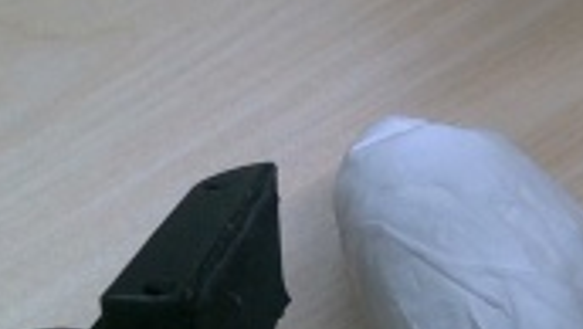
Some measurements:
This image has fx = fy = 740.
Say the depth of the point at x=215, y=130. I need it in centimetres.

About 16.1 centimetres from the camera.

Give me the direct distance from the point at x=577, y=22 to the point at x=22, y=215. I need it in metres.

That's roughly 0.127 metres.

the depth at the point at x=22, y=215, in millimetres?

That's 157 millimetres.

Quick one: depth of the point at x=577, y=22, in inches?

6.5 inches, roughly.

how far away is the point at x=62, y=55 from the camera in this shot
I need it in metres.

0.175 metres or so.

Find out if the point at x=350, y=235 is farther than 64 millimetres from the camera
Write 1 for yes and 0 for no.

1

